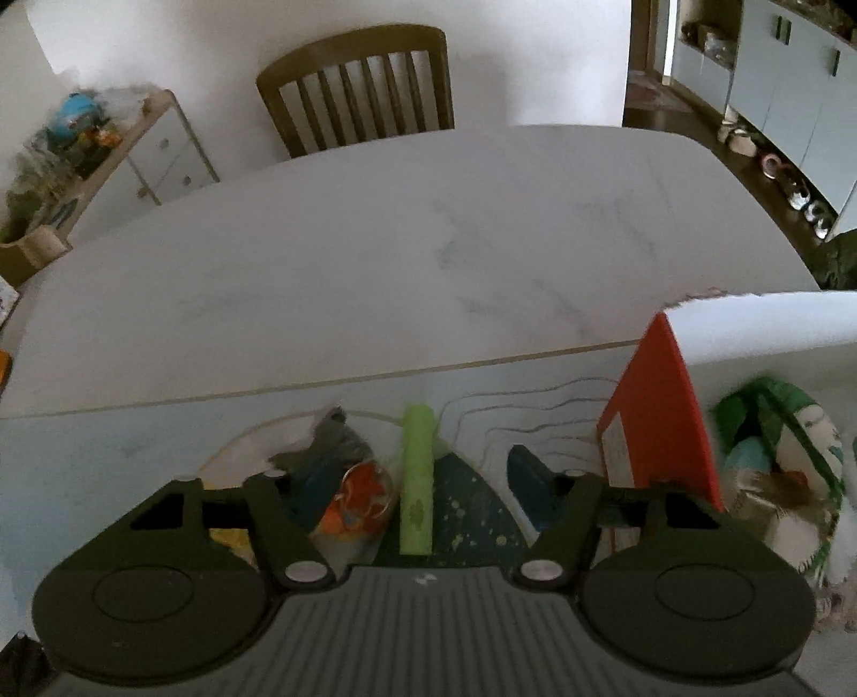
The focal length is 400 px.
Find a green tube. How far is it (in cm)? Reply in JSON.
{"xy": [416, 477], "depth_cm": 19.6}
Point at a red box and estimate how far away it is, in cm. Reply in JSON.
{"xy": [664, 419], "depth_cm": 12.1}
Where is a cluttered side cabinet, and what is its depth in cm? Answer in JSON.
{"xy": [107, 156], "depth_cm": 63.4}
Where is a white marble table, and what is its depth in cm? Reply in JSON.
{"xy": [375, 258], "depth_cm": 30.1}
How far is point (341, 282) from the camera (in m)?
0.29
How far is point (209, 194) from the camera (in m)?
0.41
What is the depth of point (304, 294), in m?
0.29
